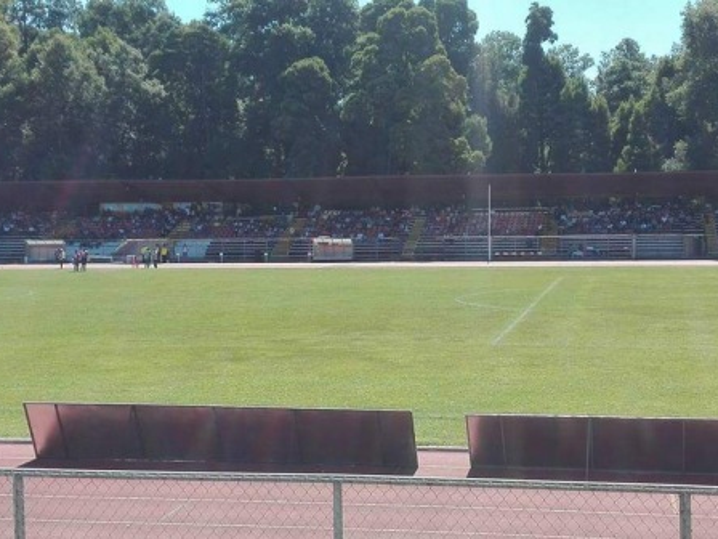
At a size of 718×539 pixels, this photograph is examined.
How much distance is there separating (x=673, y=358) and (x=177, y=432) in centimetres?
1306

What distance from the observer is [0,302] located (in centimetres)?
4242

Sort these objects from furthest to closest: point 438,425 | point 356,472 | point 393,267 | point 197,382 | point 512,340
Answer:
1. point 393,267
2. point 512,340
3. point 197,382
4. point 438,425
5. point 356,472

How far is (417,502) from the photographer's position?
40.9 feet

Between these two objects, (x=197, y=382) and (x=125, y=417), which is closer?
(x=125, y=417)

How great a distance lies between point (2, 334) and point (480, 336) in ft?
43.2

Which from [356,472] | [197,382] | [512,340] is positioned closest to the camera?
[356,472]

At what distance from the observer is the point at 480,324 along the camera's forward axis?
106 feet

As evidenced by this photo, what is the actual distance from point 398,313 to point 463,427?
18.1 m

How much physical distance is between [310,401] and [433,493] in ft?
24.7

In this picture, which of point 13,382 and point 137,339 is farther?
point 137,339

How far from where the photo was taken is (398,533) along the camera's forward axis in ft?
36.6

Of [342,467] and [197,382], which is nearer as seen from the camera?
[342,467]

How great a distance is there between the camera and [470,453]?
48.6ft

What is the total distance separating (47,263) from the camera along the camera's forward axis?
253 ft

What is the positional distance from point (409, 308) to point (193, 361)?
12814 mm

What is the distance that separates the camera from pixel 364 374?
2325 centimetres

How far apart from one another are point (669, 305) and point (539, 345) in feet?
37.4

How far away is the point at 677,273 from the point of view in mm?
55162

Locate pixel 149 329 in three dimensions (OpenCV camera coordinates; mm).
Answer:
(-5943, 1710, 32408)

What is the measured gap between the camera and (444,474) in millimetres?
14607

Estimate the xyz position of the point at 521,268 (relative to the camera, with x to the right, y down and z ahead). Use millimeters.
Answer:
(9009, -44, 62235)

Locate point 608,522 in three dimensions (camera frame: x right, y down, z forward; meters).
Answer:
(2.56, 2.59, 11.50)
